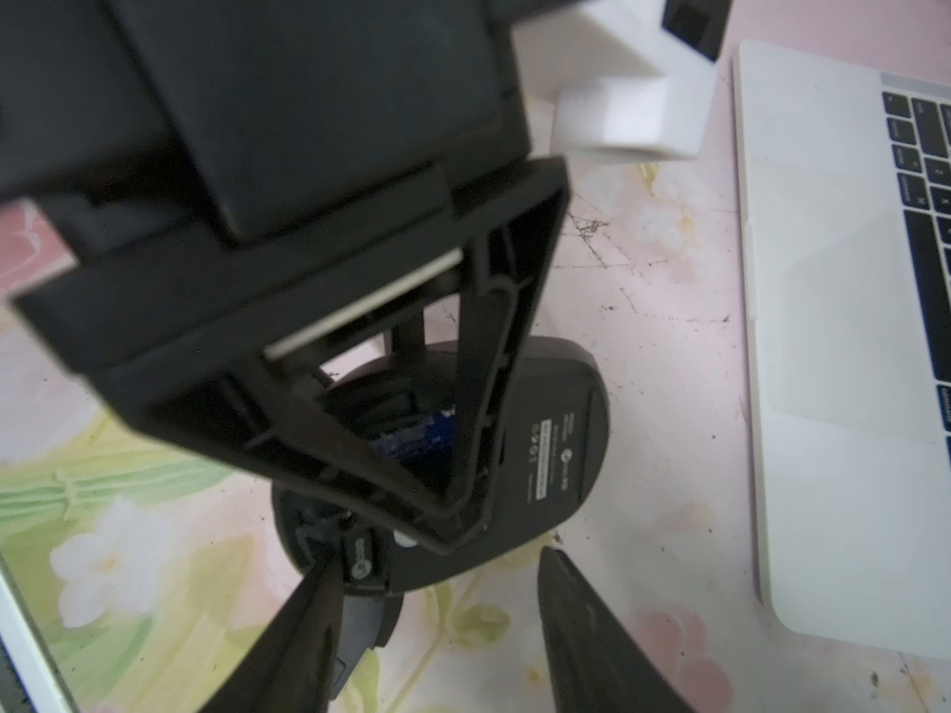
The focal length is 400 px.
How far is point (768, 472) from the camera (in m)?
0.184
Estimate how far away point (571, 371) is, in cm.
10.4
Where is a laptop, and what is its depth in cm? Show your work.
Position in the image: (877, 157)
Opposite edges: (874, 69), (874, 645)
Size in the image = 645 - 69 = 576 px
Physical size: about 31.0 cm
Distance from the camera = focal length * physical size / size in the image = 400 * 31.0 / 576 = 21.5 cm
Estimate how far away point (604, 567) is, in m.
0.173
